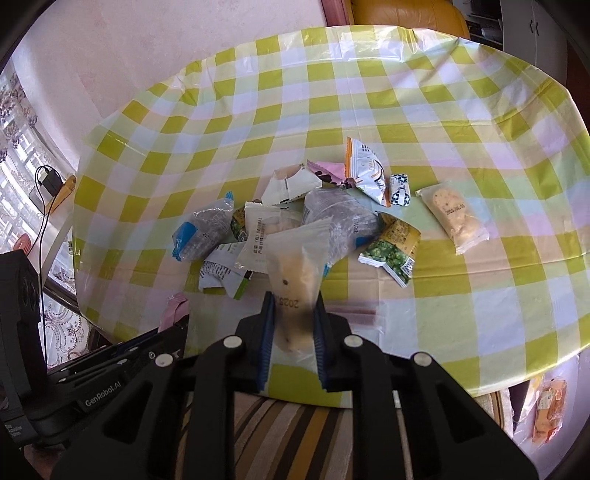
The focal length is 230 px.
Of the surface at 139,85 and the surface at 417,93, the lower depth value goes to the surface at 417,93.
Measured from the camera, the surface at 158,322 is 210mm away.
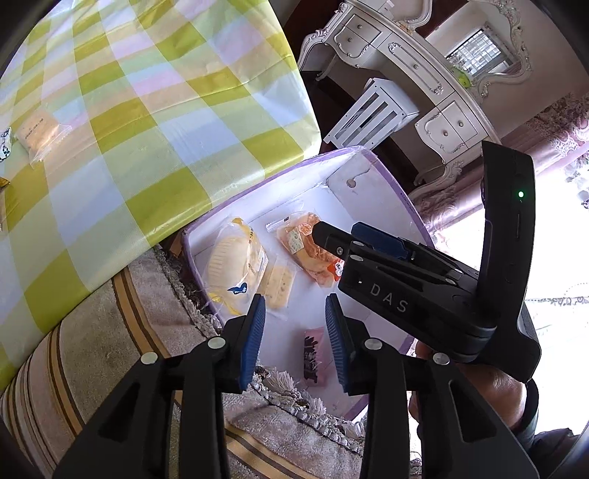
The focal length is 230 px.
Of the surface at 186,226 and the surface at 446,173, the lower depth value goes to the surface at 186,226.
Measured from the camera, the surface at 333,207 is 413mm away.
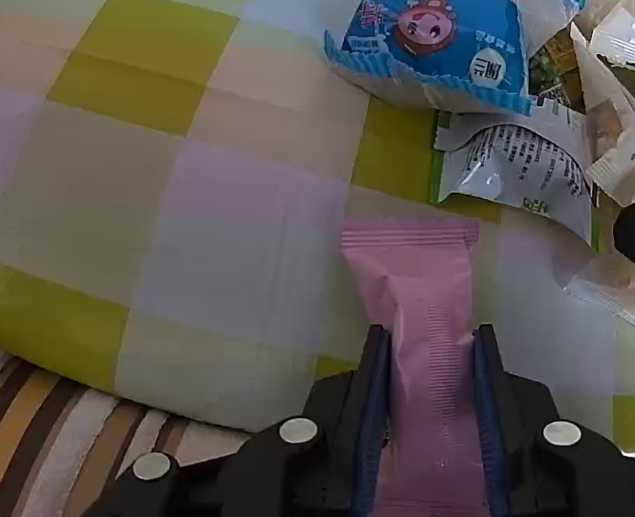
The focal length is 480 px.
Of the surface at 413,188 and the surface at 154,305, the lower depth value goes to the surface at 154,305.
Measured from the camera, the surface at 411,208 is 161mm away.
